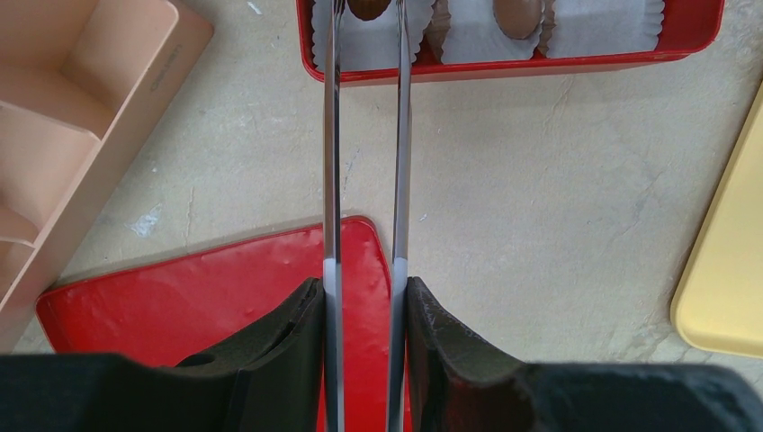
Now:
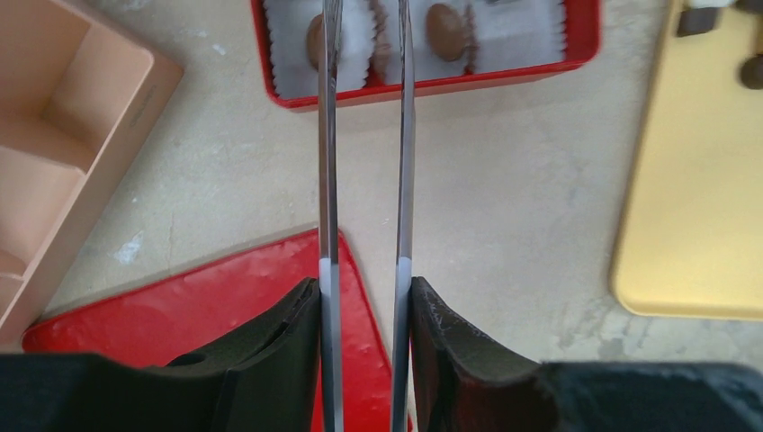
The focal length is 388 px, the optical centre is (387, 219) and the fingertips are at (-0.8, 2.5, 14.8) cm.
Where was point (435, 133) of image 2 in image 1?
[489, 123]
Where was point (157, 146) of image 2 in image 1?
[180, 112]
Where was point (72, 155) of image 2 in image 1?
[87, 117]
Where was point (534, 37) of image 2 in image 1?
[623, 16]
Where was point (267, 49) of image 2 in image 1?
[308, 11]
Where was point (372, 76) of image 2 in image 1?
[424, 52]
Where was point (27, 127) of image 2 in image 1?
[42, 83]
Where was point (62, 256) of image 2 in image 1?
[77, 223]
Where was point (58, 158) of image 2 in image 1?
[71, 121]
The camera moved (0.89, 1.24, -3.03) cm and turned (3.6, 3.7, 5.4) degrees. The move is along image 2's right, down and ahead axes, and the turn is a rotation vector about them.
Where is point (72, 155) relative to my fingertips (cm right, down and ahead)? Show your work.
Match in image 1: (87, 117)
Lens distortion: small
Without the rotation = (87, 117) rotated by (-3.6, -3.7, -5.4) degrees = (41, 169)
Shift in x = 41 − 72 = -31 px
Pixels from centre = 41 − 387 = -346 px
Depth = (focal length × move right − pixels from centre × move ahead) ÷ shift = (388 × 0.89 − (-346) × (-3.03)) ÷ (-31) = (345.32 − 1048.38) ÷ (-31) = -703.06 ÷ (-31) = 22.7 cm
Right of the camera ≈ -18.7 cm
Down from the camera ≈ -3.8 cm
From the fingertips = (right, down, depth) − fingertips = (-18.7, -3.8, 22.7) − (-0.8, 2.5, 14.8) = (-17.9, -6.3, 7.9) cm
Is that point where the fingertips would close? no
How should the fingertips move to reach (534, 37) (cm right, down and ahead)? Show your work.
Match in image 1: (623, 16)
Lens distortion: small
Without the rotation = (623, 16) rotated by (-3.6, -3.7, -5.4) degrees = (566, 34)
Shift in x = 566 − 534 = 32 px
Pixels from centre = 566 − 387 = 179 px
Depth = (focal length × move right − pixels from centre × move ahead) ÷ shift = (388 × 0.89 − 179 × (-3.03)) ÷ 32 = (345.32 − (-542.37)) ÷ 32 = 887.69 ÷ 32 = 27.7 cm
Right of the camera ≈ 10.7 cm
Down from the camera ≈ -13.2 cm
From the fingertips = (right, down, depth) − fingertips = (10.7, -13.2, 27.7) − (-0.8, 2.5, 14.8) = (11.5, -15.7, 12.9) cm
Is that point where the fingertips would close? no
